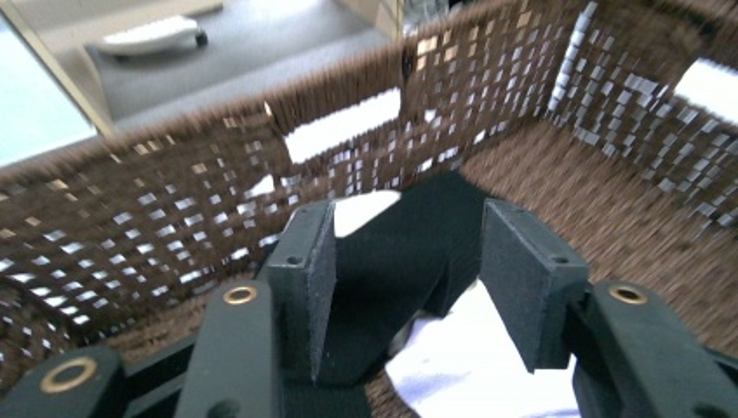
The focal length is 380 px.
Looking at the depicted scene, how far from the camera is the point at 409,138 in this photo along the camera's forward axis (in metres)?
0.254

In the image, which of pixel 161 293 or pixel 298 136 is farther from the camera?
pixel 161 293

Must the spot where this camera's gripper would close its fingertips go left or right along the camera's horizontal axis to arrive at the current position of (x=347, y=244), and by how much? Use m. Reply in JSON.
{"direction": "left", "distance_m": 0.020}

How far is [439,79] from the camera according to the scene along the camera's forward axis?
0.777ft

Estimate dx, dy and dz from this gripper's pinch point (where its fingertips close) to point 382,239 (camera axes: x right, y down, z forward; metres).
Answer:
(-0.003, 0.008, 0.075)

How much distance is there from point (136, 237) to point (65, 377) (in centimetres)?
16.2

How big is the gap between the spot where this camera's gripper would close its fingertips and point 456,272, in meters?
0.109

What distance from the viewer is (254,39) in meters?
1.760

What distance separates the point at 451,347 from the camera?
189mm

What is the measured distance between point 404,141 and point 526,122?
0.128 metres

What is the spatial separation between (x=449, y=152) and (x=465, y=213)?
63 mm

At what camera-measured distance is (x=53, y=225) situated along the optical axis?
169mm

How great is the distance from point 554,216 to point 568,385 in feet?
0.386

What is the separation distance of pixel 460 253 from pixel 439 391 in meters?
0.075

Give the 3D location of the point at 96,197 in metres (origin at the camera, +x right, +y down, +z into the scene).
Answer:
(-0.125, -0.005, 0.172)

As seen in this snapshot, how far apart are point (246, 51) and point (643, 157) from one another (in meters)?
1.744

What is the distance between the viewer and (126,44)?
157.4cm

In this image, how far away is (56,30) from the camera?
1.064 m

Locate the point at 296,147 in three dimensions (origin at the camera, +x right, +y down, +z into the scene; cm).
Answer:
(-4.1, -3.5, 21.2)

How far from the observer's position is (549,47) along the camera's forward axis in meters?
0.273

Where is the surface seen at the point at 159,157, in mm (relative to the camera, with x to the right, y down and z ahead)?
(-98, -24, 175)

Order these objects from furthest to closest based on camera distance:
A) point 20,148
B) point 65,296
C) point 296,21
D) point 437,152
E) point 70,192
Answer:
point 296,21 → point 20,148 → point 437,152 → point 65,296 → point 70,192

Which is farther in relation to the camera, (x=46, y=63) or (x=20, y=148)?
(x=20, y=148)

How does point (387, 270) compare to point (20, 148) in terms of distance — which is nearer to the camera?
point (387, 270)

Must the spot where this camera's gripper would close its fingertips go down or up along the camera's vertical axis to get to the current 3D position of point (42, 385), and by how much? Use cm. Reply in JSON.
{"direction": "down", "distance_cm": 1.7}

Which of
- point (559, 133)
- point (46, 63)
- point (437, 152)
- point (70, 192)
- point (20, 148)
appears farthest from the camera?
point (20, 148)

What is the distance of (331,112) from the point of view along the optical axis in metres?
0.210
